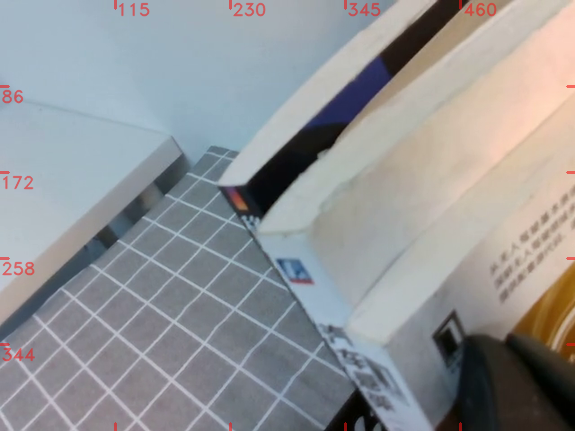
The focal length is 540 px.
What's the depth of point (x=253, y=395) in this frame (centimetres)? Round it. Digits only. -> 41
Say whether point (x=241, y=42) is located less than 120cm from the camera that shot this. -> Yes.
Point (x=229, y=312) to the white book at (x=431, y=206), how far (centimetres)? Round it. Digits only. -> 38
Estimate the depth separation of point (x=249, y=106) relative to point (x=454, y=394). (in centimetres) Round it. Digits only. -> 47
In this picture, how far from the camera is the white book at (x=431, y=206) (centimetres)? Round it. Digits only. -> 12
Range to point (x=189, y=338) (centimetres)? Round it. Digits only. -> 48
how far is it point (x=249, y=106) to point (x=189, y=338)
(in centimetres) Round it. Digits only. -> 26
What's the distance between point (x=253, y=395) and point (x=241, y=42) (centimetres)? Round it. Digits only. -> 32
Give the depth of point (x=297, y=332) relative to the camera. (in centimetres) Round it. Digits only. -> 44
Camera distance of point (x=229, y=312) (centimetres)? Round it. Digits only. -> 48
